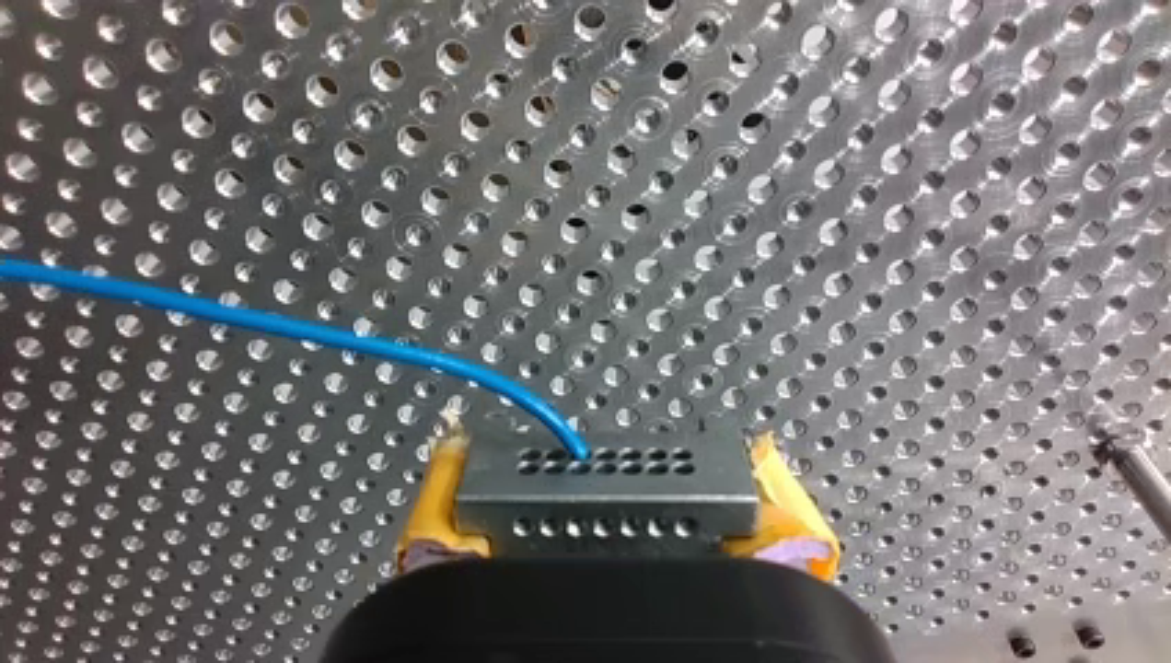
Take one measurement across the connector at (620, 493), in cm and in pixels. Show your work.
Real size ≈ 4.0 cm
Endpoints: (459, 493), (755, 493)
Size in the image = 755 - 459 = 296 px
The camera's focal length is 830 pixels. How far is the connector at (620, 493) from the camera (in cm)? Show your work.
Depth = focal length · real size / size in the image = 830 · 4.0 / 296 = 11.2 cm
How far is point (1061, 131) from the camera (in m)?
0.246
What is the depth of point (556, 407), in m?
0.311
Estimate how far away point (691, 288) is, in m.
0.281
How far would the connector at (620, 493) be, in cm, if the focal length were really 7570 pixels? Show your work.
Depth = focal length · real size / size in the image = 7570 · 4.0 / 296 = 102.3 cm
